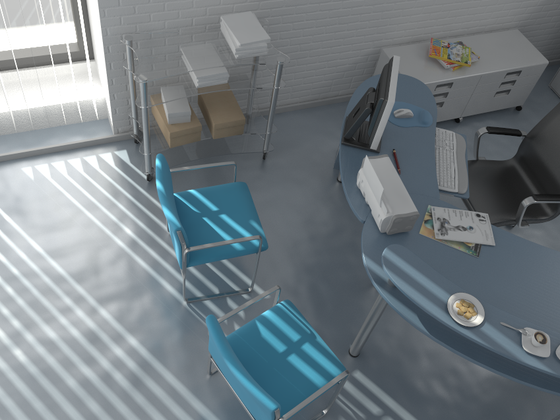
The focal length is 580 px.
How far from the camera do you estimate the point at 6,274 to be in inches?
127

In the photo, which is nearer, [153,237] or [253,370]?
[253,370]

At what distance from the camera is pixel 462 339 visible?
2509mm

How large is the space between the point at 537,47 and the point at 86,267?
13.3 ft

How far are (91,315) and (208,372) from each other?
2.36ft

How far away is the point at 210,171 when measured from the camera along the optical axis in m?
3.91

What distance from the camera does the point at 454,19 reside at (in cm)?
433

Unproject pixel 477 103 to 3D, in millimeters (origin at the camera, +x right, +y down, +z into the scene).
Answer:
(1497, -806, 4457)

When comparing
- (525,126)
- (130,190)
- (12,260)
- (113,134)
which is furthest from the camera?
(525,126)

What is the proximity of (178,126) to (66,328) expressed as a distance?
1.32 m

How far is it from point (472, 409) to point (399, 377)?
42 cm

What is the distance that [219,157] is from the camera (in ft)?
13.1

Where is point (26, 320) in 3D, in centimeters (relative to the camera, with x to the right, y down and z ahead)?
(-134, 58, 309)

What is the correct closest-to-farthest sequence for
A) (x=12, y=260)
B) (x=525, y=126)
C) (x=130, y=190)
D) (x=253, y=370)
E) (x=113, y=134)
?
(x=253, y=370) → (x=12, y=260) → (x=130, y=190) → (x=113, y=134) → (x=525, y=126)

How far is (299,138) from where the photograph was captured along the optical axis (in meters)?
4.21

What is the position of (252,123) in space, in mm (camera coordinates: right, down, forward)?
(-176, -562, 3818)

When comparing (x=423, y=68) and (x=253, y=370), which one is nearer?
(x=253, y=370)

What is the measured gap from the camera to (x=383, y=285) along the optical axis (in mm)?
2624

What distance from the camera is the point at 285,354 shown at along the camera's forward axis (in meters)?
2.74

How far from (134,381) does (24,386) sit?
527mm

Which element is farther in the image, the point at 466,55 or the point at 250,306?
the point at 466,55

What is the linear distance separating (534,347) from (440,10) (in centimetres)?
271

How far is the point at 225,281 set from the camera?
11.1 ft
